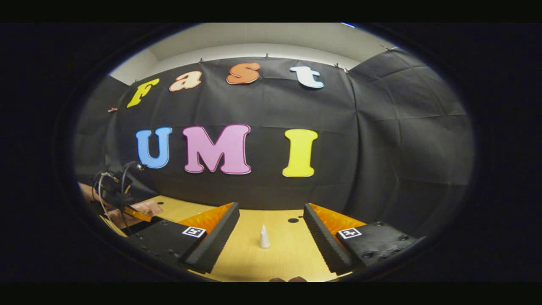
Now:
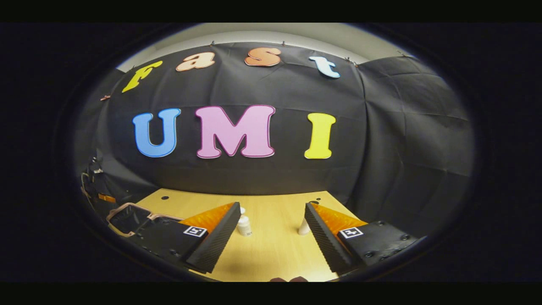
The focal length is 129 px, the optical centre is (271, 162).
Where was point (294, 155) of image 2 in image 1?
[272, 173]
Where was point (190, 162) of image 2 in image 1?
[181, 174]
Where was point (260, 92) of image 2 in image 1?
[238, 110]
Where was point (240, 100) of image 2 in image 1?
[219, 120]
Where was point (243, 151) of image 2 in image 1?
[222, 168]
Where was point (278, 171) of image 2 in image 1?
[255, 189]
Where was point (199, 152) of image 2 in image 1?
[186, 167]
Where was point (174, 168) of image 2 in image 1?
[168, 178]
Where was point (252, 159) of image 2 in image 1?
[231, 176]
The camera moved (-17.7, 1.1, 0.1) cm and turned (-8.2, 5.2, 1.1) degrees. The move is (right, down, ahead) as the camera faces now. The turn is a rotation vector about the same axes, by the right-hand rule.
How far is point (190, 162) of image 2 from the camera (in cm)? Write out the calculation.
Match in image 1: (181, 174)
Lens distortion: too large to triangulate
Depth ≈ 58.1 cm
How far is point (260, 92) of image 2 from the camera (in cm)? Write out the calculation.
Match in image 1: (238, 110)
Lens distortion: too large to triangulate
Depth ≈ 52.2 cm
